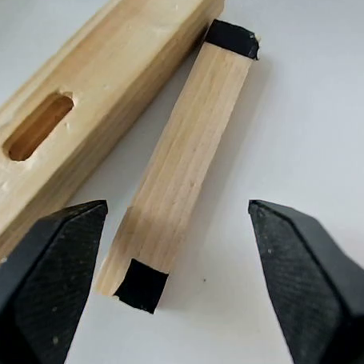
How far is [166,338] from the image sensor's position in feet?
0.308

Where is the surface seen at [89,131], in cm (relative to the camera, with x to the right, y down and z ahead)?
(-3.4, -1.9, 9.2)

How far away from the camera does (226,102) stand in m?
0.116

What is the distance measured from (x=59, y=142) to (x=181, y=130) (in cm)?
4.9

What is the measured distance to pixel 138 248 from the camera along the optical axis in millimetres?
97

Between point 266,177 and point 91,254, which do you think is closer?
point 91,254

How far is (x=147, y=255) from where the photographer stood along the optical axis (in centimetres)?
9.7

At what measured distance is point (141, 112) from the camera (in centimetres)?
12.1

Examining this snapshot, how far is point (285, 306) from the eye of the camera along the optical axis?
0.070 m

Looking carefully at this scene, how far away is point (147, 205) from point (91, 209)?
0.87 inches

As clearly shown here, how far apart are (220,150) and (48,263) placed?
0.085 metres

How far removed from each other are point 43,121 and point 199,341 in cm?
10.5

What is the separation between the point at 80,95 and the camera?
0.314ft

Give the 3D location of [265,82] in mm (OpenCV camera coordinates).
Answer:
(44, -52, 131)

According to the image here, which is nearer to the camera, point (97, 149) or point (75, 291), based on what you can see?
point (75, 291)

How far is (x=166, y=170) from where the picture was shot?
4.14 inches

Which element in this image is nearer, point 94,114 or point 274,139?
point 94,114

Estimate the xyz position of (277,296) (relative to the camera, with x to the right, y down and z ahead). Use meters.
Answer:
(0.030, 0.036, 0.075)

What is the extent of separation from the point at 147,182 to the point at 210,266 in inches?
1.78

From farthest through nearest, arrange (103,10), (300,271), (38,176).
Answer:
1. (103,10)
2. (38,176)
3. (300,271)

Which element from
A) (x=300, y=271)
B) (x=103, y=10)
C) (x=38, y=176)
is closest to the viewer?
(x=300, y=271)

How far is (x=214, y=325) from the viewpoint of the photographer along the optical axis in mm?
97

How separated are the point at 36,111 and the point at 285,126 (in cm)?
11.2
